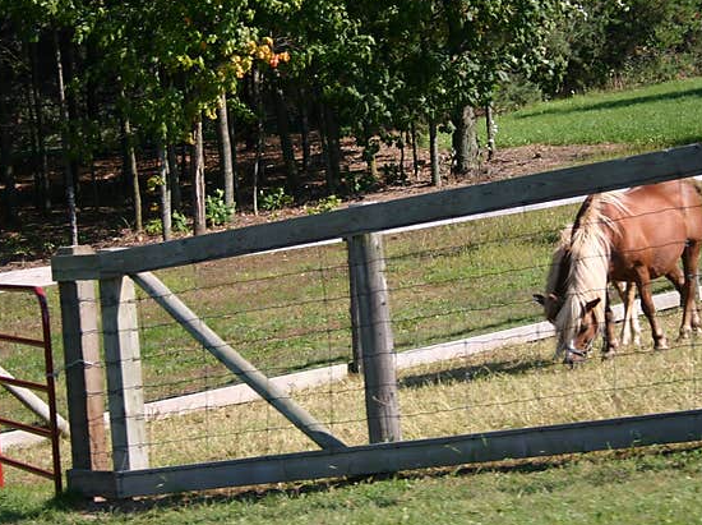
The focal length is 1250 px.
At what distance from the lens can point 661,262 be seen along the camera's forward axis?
11.6m

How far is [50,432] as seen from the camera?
348 inches

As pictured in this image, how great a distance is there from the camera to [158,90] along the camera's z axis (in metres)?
22.7

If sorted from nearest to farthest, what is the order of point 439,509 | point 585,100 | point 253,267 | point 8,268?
1. point 439,509
2. point 253,267
3. point 8,268
4. point 585,100

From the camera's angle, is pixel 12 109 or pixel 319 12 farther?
pixel 12 109

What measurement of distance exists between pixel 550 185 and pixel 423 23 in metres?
20.9

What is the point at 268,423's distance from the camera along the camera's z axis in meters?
10.3

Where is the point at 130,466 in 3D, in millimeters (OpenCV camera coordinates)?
(-1446, 1342, 8236)

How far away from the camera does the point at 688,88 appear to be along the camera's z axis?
47009mm

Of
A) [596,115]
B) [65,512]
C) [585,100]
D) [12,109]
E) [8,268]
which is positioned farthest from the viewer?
[585,100]

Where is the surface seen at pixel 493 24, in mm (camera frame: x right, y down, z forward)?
(3136, -5230, 27384)

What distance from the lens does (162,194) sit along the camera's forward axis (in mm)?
24428

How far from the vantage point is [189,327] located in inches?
316

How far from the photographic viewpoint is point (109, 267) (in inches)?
323

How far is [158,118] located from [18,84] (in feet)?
46.8

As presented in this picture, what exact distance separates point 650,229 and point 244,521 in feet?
18.9

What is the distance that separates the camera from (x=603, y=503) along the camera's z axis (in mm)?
6006

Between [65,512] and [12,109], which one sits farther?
[12,109]

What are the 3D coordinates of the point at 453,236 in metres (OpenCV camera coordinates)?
(1.39, -0.35, 16.86)

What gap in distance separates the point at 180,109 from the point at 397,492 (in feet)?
53.1

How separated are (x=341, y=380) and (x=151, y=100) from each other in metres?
12.1

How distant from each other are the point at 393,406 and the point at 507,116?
40907 mm

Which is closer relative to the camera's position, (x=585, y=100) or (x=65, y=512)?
(x=65, y=512)
